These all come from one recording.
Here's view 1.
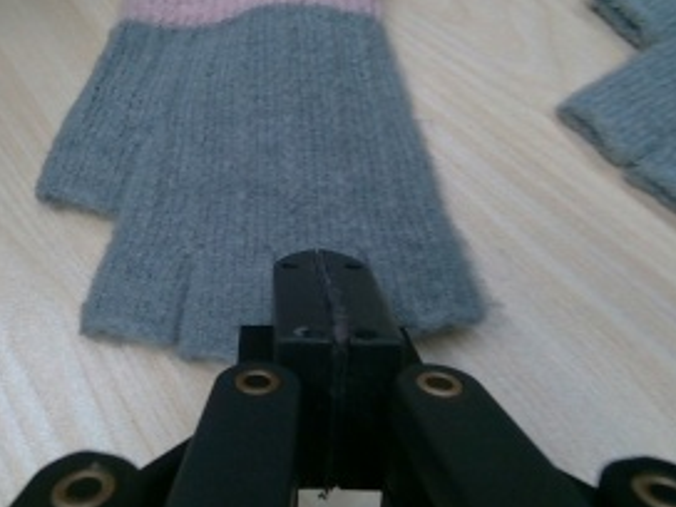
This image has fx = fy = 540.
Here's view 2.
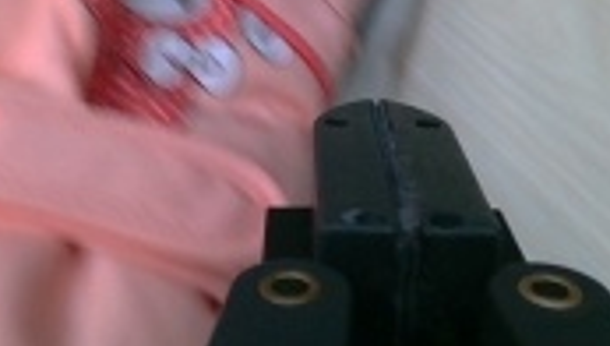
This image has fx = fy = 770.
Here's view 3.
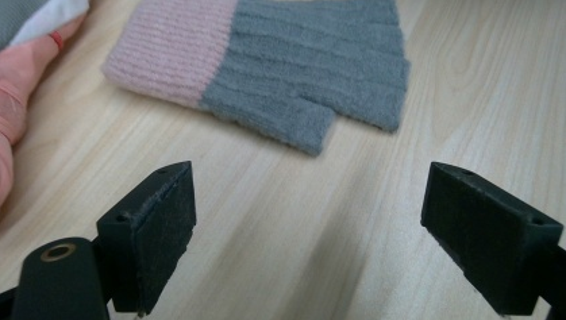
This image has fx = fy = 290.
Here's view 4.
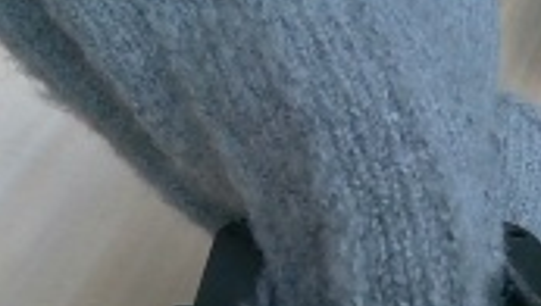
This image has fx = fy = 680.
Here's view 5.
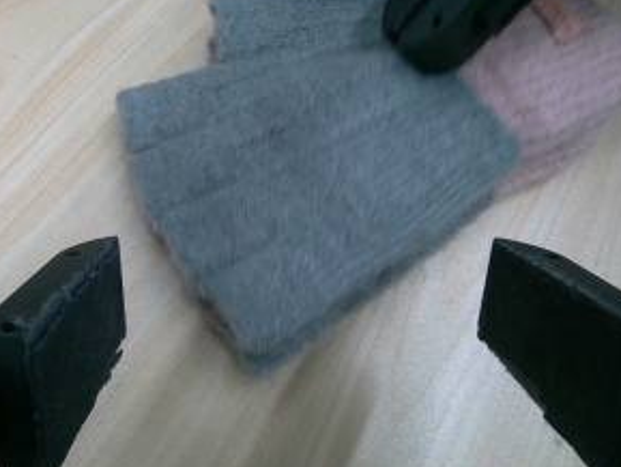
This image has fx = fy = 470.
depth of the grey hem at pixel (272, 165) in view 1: 0.142 m
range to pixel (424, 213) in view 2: 0.080 m
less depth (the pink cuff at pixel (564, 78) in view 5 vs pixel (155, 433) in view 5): pixel (155, 433) in view 5
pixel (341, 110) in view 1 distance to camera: 0.158 m
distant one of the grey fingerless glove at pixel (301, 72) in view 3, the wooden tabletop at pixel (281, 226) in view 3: the grey fingerless glove
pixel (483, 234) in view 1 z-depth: 0.148 m
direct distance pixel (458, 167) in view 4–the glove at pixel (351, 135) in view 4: 0.015 m
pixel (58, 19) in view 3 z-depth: 0.150 m
